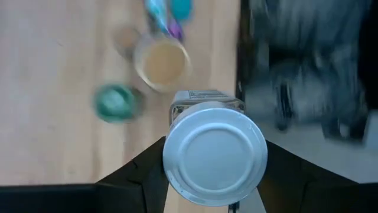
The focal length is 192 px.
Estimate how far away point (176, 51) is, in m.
0.216
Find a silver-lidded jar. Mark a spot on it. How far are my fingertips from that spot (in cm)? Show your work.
Where the fingertips would meet: at (208, 141), depth ≈ 11.0 cm
Silver-lidded jar: at (215, 156), depth ≈ 7.8 cm
Forward = object depth - fingertip depth = 7.8 - 11.0 = -3.2 cm
Right of the fingertips ≈ 0.0 cm
Down from the fingertips ≈ 0.1 cm
Straight-line distance = √(forward² + right² + down²) = √((-3.2)² + 0.0² + 0.1²) = 3.2 cm
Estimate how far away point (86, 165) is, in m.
0.310
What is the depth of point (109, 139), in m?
0.314
